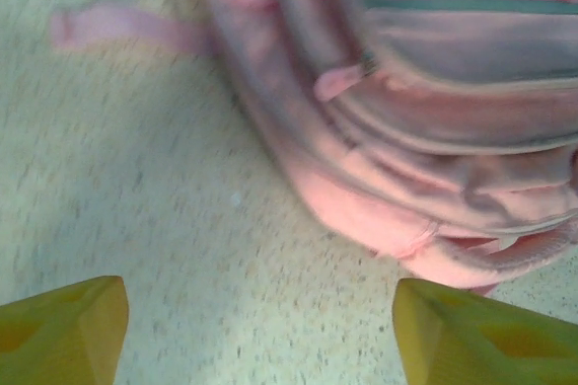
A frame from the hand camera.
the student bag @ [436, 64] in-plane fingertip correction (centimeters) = right 9 / up 2
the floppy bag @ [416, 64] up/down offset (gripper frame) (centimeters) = up 2
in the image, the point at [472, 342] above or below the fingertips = below
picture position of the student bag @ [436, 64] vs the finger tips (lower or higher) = higher
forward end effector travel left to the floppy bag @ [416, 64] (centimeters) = 14
